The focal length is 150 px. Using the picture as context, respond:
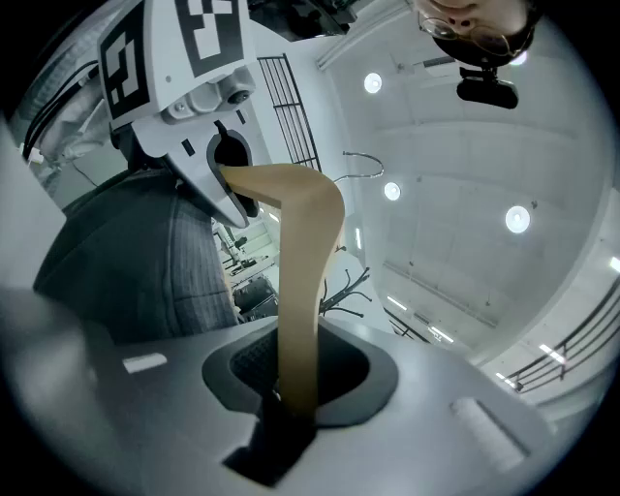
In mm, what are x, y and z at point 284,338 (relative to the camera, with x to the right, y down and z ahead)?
(-16, 60, 84)

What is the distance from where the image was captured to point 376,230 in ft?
15.756

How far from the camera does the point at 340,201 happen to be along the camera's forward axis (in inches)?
4.17

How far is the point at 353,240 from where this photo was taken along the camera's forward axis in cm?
546.5

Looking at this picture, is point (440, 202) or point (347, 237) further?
point (347, 237)

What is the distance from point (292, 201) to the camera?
109mm

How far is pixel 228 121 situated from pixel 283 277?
0.479 ft

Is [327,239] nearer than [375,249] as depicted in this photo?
Yes

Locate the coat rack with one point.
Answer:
(344, 286)

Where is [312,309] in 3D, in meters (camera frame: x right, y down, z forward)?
(0.002, 0.041, 0.089)

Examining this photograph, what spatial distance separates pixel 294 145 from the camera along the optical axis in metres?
3.359

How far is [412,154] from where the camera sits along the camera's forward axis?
2.943 m

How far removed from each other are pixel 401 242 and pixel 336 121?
4240 mm

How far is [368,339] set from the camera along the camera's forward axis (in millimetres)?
65

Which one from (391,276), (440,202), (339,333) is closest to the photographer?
(339,333)

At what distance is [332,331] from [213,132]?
0.173 meters

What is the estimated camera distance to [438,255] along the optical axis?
11.784 feet

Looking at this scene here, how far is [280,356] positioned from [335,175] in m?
4.864
